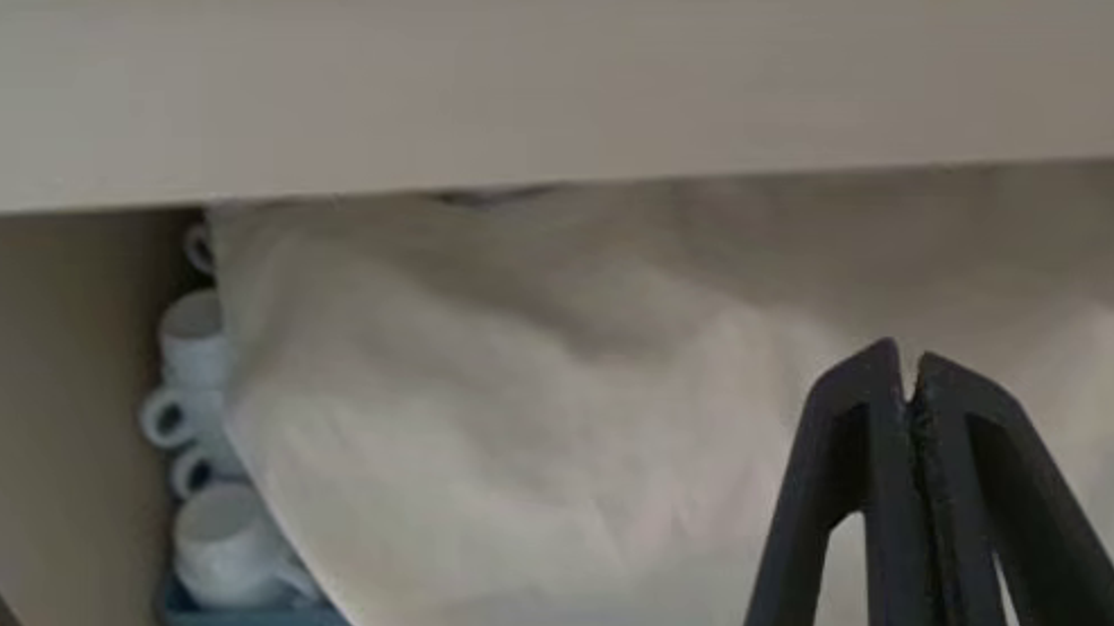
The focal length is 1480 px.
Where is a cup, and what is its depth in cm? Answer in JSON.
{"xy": [242, 572], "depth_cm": 86.8}
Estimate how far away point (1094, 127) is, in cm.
53.5
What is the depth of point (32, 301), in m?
0.78
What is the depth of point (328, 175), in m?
0.56
